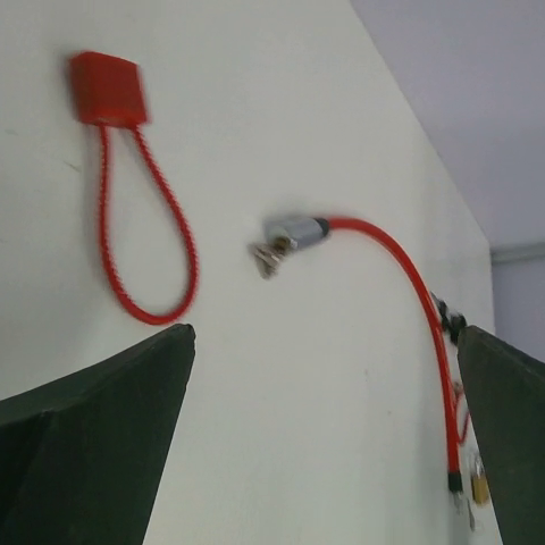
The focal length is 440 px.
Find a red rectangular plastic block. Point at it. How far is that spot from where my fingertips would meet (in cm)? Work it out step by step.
Where the fingertips would meet: at (323, 334), depth ≈ 14.9 cm
Red rectangular plastic block: at (106, 82), depth ≈ 21.5 cm
Ahead = object depth - fingertip depth = 21.5 - 14.9 = 6.6 cm
Right of the fingertips ≈ -10.9 cm
Down from the fingertips ≈ -11.5 cm
Straight-line distance = √(ahead² + right² + down²) = √(6.6² + (-10.9)² + (-11.5)²) = 17.2 cm
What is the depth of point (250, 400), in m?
0.291
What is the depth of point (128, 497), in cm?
10.2
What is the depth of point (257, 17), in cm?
36.5
